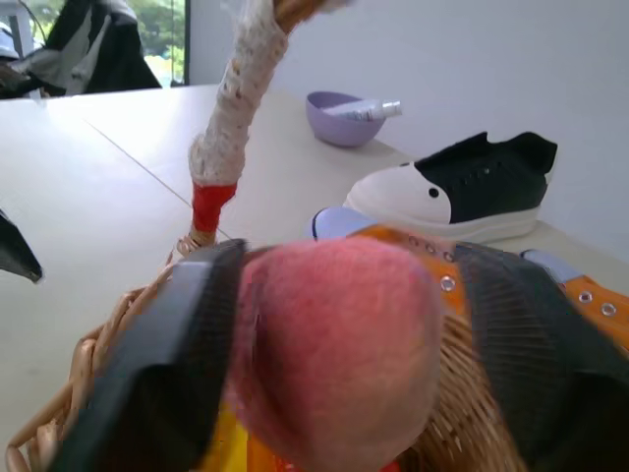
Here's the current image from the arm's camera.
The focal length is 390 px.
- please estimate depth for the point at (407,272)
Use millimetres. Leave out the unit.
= 103
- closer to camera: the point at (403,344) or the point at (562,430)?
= point at (562,430)
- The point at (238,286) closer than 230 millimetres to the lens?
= Yep
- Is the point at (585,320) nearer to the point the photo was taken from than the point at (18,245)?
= Yep
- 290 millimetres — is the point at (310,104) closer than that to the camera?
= Nope
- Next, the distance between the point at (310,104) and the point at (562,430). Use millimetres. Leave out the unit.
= 631
